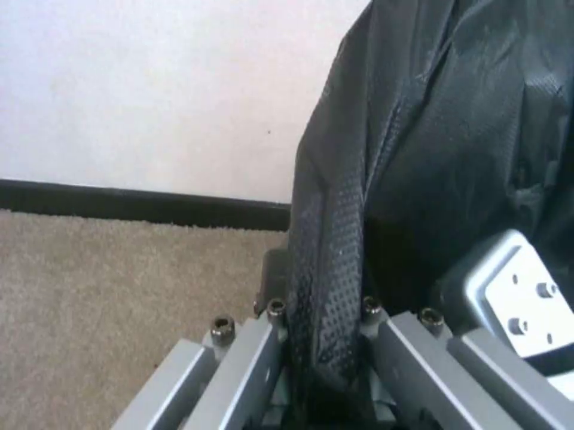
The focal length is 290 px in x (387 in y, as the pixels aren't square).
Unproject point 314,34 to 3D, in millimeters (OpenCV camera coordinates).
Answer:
(34, -179, 380)

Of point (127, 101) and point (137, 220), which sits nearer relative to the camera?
point (127, 101)

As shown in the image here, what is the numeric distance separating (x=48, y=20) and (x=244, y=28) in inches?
9.20

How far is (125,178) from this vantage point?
1.630 feet

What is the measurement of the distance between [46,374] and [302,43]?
0.475 metres

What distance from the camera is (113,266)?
484 mm

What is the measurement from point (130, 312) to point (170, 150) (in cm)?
20.0

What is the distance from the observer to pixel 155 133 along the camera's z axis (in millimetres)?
451

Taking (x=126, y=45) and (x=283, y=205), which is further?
(x=283, y=205)

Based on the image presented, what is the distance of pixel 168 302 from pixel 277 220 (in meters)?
0.220

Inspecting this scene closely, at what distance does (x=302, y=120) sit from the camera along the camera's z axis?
45.5 centimetres

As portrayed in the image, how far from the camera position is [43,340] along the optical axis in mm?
408

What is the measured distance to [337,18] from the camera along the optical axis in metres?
0.371

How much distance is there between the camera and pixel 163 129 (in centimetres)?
44.9

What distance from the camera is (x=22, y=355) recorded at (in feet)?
1.292

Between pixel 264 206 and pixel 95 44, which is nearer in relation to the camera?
pixel 95 44

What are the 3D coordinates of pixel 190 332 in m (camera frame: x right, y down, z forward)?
(-0.151, 0.132, 0.451)

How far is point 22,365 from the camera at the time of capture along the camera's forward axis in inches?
15.29

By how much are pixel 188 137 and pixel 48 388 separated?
31.6 cm

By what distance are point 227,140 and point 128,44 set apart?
0.533 ft

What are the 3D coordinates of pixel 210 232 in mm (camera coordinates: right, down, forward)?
(-145, 20, 550)
